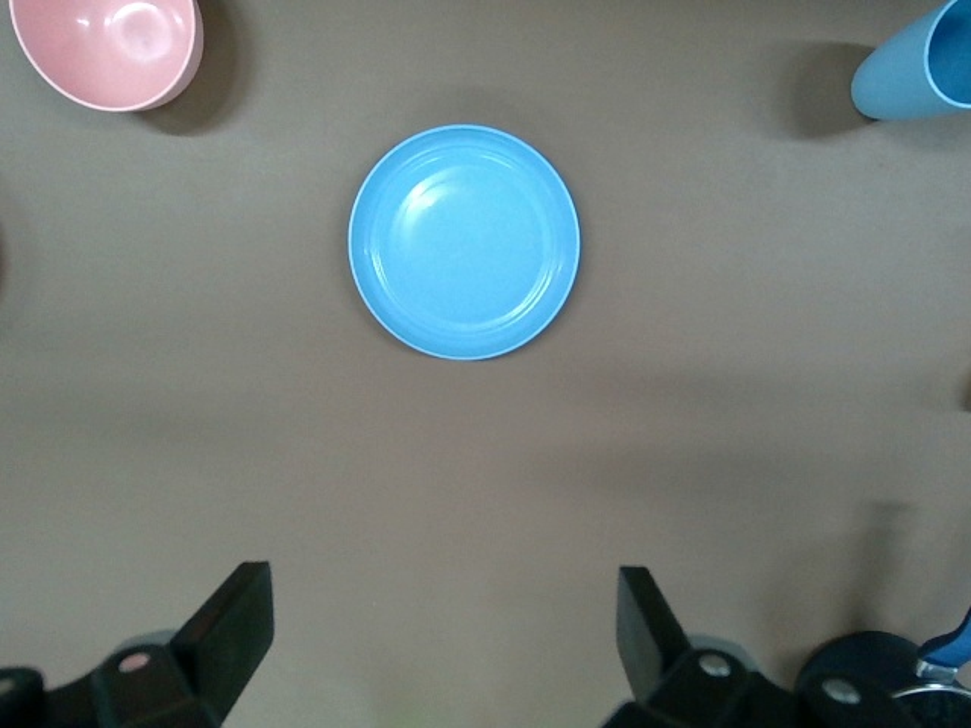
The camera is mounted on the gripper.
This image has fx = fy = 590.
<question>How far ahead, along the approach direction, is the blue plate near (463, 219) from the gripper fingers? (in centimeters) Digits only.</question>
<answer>36.8</answer>
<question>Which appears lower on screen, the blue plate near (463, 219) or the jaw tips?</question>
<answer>the jaw tips</answer>
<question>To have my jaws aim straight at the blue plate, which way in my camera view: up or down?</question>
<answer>up</answer>
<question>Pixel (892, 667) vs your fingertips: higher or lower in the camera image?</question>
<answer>lower</answer>
